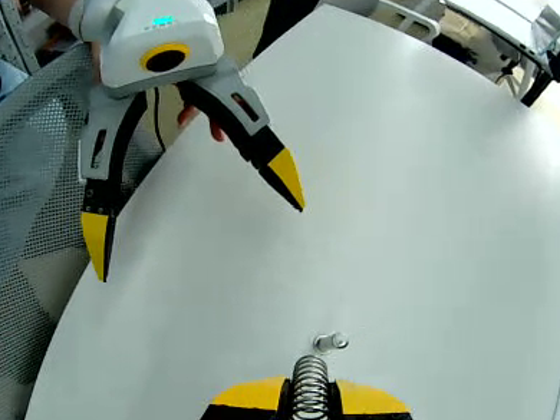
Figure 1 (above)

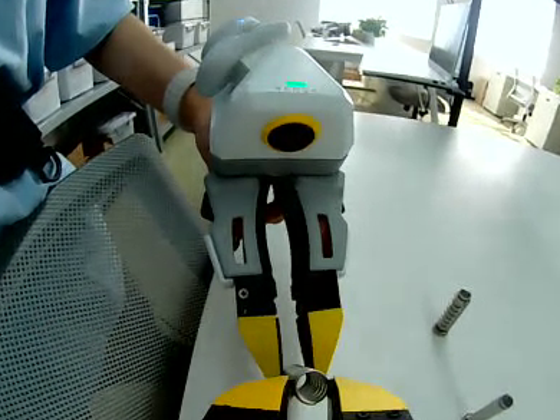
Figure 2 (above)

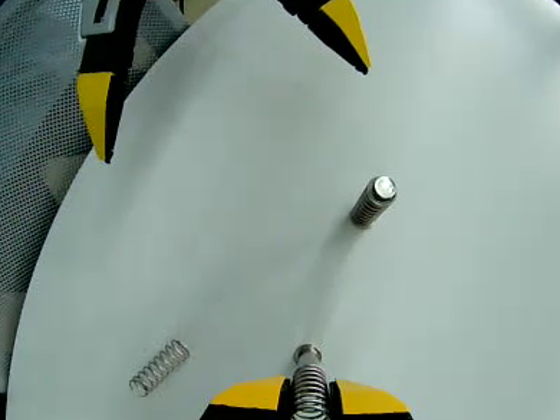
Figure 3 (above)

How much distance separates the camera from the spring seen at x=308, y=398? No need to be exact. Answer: 0.09 m
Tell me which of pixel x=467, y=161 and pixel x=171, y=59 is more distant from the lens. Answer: pixel x=171, y=59
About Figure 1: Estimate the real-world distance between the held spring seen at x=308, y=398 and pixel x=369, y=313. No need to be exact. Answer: 0.18 m
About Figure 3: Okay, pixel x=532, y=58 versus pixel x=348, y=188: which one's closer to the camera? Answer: pixel x=348, y=188
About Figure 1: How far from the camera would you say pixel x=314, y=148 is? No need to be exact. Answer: 0.34 m
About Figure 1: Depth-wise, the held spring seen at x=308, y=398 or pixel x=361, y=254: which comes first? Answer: the held spring seen at x=308, y=398
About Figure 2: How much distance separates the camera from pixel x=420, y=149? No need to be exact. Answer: 0.56 m
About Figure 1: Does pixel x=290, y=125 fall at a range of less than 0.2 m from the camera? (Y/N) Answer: N
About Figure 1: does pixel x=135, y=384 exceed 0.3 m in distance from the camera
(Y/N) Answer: N
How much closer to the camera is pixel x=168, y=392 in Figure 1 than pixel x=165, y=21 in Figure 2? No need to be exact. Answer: 2.72 m
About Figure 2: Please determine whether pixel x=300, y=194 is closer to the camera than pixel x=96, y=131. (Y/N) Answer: Y
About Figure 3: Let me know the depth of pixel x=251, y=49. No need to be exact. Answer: 0.24 m
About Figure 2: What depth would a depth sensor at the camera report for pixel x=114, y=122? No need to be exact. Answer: 1.82 m
